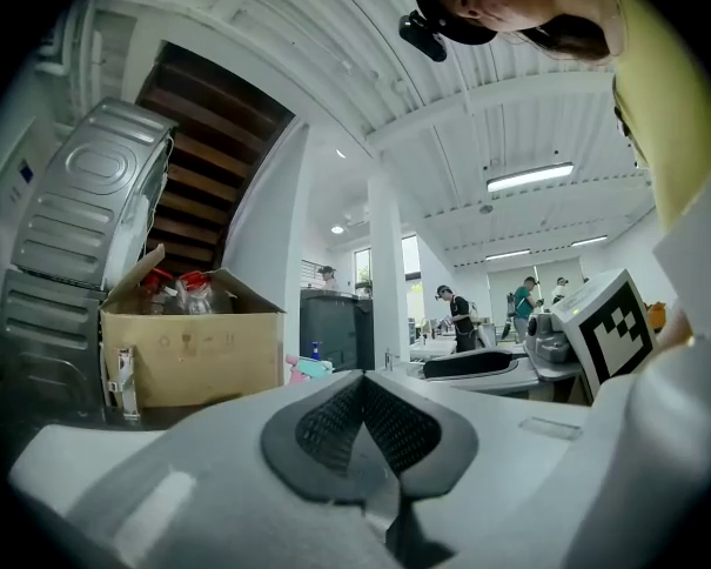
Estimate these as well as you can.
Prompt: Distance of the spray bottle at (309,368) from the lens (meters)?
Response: 0.254

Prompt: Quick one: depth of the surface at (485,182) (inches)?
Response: 68.1

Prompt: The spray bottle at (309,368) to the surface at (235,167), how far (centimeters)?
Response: 190.0

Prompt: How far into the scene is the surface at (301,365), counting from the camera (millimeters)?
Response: 251

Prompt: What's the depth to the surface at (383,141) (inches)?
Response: 56.2

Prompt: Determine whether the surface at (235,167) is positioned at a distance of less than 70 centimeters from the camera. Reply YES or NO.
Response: NO

